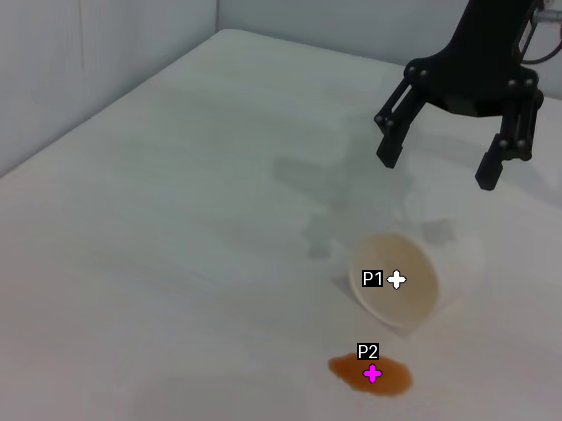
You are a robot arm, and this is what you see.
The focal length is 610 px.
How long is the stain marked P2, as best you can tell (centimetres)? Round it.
About 5 centimetres, I think.

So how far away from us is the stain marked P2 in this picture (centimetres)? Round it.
Somewhere near 40 centimetres.

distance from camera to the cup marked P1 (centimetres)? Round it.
Roughly 45 centimetres from the viewpoint.

